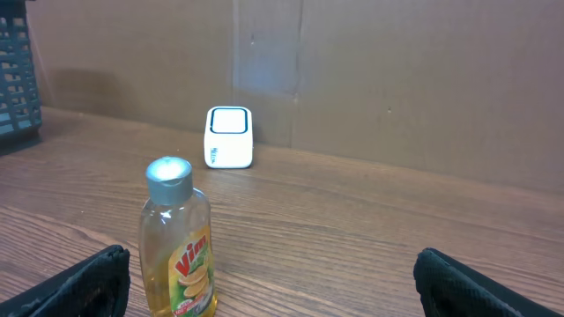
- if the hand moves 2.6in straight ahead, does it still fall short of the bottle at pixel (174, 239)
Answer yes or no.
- Yes.
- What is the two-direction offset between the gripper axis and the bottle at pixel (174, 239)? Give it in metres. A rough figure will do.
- 0.08m left and 0.07m down.
